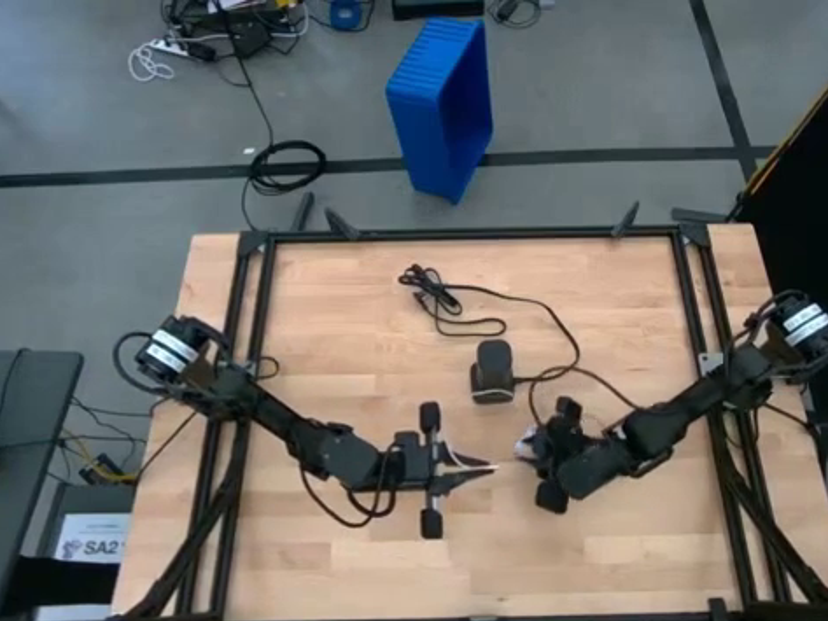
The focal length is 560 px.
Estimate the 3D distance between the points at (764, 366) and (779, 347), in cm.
7.7
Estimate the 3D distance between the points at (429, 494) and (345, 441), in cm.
14.1
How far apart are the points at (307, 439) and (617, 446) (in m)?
0.44
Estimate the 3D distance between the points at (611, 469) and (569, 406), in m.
0.16
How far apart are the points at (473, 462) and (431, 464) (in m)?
0.06
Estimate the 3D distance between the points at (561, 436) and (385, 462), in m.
0.27
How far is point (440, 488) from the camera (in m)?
0.77
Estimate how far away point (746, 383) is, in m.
0.68
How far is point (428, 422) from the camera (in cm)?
79.5
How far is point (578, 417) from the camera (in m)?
0.94
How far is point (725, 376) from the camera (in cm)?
70.0
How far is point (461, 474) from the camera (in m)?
0.78
